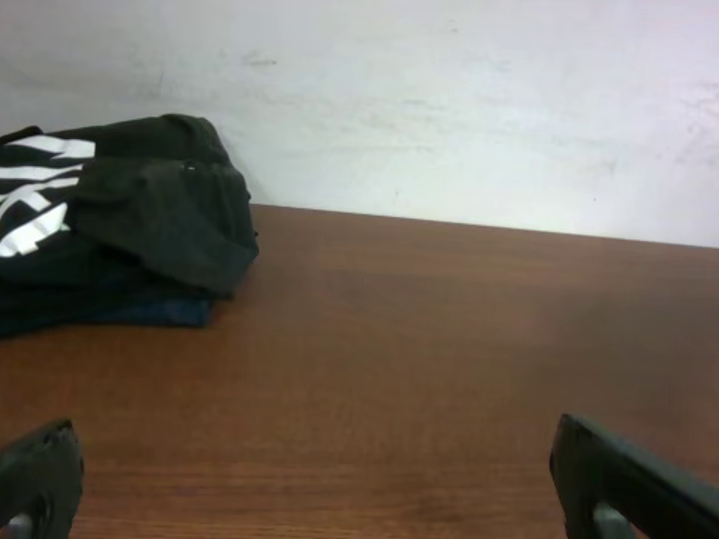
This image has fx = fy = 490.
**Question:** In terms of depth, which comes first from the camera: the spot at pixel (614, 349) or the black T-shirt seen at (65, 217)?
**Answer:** The black T-shirt seen at (65, 217).

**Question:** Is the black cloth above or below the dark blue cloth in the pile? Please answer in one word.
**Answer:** Above

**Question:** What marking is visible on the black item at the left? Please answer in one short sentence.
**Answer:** It bears a bold white printed design.

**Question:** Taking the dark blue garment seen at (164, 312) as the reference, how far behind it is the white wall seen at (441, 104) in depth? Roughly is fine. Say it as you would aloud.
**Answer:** Twenty-one centimetres.

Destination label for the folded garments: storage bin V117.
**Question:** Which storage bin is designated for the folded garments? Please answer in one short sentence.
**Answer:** The folded garments are designated for storage bin V117.

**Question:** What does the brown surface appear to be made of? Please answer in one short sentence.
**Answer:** The brown surface appears to be made of wood.

